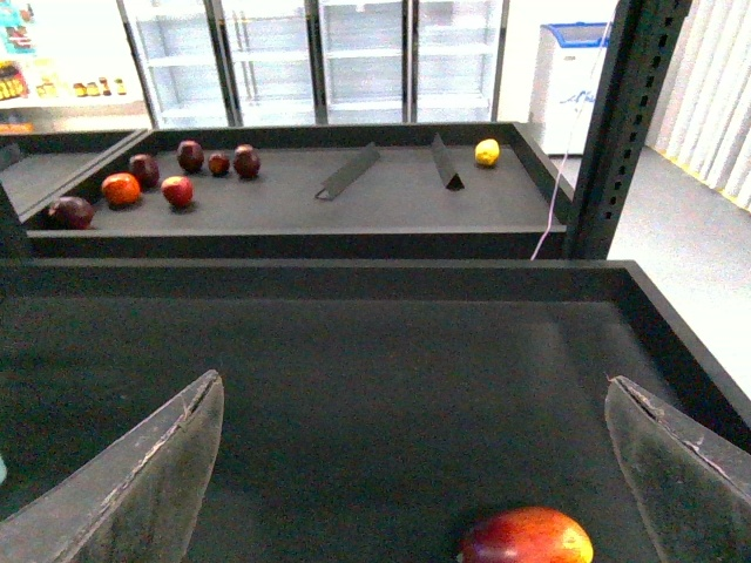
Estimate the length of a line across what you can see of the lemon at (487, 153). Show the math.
True size ≈ 8.5 cm
Endpoints: (487, 138), (487, 168)
Apparent size = 168 - 138 = 30 px
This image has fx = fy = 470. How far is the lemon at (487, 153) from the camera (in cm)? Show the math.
Distance from the camera = focal length · true size / apparent size = 470 · 8.5 / 30 = 133.2 cm
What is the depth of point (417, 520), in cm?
47.5
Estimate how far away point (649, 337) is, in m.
0.688
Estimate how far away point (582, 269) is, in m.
0.775
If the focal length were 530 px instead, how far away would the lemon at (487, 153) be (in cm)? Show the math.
Distance from the camera = focal length · true size / apparent size = 530 · 8.5 / 30 = 150.2 cm
